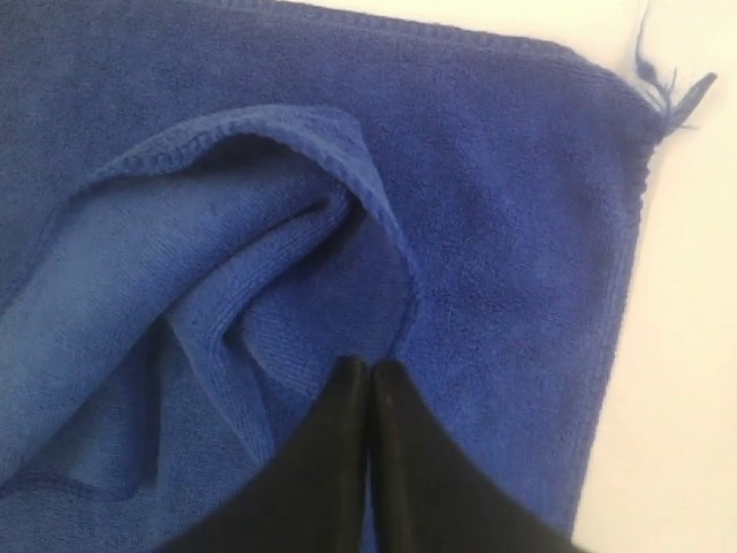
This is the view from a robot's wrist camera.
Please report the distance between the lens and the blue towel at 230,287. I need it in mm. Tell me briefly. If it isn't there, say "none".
Looks like 169 mm.
